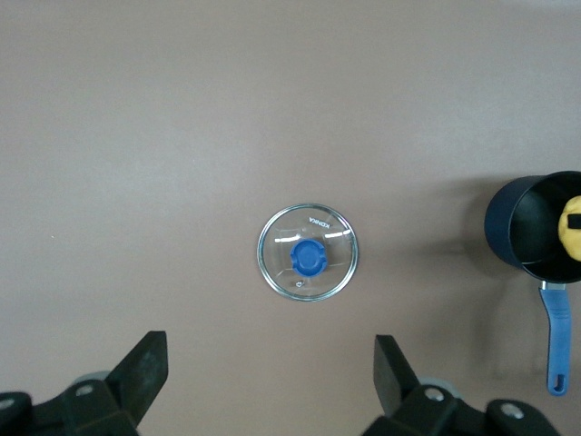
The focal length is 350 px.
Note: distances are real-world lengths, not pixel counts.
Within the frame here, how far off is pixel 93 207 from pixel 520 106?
2.462ft

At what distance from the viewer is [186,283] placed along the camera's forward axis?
623 millimetres

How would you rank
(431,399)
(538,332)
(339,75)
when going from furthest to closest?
(538,332)
(339,75)
(431,399)

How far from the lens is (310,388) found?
0.640 meters

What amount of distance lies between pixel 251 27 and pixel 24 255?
0.560 metres

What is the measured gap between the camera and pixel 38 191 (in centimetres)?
60.9

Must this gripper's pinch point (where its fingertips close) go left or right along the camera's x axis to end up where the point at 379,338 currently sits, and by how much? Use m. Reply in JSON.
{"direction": "right", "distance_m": 0.047}

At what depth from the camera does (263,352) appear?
634mm

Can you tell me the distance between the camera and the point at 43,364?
642mm

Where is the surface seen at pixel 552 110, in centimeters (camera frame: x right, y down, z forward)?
(43.4, -18.7, 58.4)

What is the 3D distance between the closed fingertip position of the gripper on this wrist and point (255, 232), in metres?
0.454

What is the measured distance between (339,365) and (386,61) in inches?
21.00

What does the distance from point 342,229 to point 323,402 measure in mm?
322

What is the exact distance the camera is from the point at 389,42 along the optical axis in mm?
577

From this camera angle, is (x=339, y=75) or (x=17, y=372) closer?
(x=339, y=75)

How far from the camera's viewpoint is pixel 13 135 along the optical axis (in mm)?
600

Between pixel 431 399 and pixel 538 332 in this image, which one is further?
pixel 538 332

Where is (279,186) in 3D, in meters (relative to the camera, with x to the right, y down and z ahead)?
(-0.024, -0.060, 0.604)

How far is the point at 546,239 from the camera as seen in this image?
23.14 inches

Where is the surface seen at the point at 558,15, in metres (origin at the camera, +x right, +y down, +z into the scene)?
(0.431, -0.334, 0.569)

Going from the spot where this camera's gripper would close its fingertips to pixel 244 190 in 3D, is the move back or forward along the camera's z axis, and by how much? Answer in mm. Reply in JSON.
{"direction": "forward", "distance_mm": 441}

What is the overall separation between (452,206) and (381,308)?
215 mm

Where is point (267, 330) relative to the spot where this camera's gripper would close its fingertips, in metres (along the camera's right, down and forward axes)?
(-0.036, 0.132, 0.466)

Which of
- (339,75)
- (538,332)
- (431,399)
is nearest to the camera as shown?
(431,399)

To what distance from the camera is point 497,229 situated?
55.3 cm

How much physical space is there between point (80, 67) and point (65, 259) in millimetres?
331

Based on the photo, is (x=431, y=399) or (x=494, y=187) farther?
(x=494, y=187)
